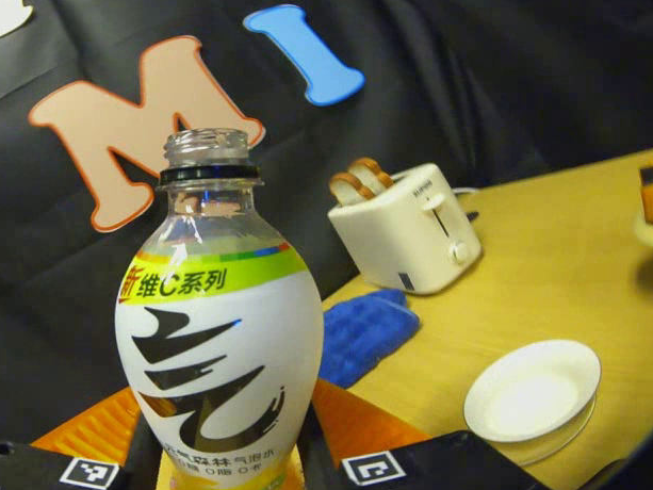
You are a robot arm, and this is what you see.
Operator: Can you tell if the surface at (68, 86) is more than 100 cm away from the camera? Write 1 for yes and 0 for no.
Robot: 0
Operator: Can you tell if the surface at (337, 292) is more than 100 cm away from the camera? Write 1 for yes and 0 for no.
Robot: 0
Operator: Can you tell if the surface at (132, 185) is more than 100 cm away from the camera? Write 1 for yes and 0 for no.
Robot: 0
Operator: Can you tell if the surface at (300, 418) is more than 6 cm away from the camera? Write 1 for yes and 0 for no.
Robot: 1
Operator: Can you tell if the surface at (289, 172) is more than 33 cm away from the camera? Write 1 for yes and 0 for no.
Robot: 1
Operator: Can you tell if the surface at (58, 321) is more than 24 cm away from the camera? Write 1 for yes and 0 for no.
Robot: 1
